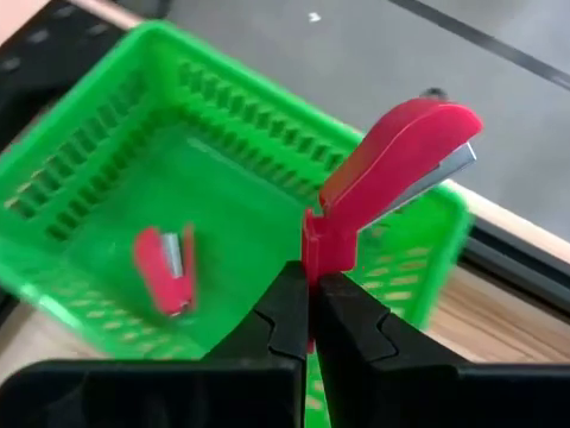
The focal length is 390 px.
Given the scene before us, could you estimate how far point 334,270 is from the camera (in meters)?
0.09

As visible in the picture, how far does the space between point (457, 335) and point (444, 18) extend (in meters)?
1.30

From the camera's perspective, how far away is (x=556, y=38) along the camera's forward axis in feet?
4.13

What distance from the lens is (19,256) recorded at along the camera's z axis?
134 mm

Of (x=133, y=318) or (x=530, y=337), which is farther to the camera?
(x=530, y=337)

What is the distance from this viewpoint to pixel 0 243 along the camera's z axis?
13.1cm

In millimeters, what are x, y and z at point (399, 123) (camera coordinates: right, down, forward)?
(24, -19, 82)

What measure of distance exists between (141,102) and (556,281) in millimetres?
217

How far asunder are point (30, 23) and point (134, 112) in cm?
7.6

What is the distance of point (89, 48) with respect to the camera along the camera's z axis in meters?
0.18

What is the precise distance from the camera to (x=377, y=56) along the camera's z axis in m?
1.12

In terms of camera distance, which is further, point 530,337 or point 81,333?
point 530,337

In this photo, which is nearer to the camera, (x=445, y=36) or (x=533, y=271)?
(x=533, y=271)

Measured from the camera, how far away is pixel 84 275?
167 mm

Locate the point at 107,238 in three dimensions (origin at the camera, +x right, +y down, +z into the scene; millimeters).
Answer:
(-82, 11, 174)

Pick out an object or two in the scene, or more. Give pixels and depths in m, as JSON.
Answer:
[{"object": "green basket", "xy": [65, 203], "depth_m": 0.157}, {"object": "red stapler", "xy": [398, 155], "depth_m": 0.082}]

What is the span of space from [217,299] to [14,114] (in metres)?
0.13

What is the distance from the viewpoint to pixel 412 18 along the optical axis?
1.20 meters
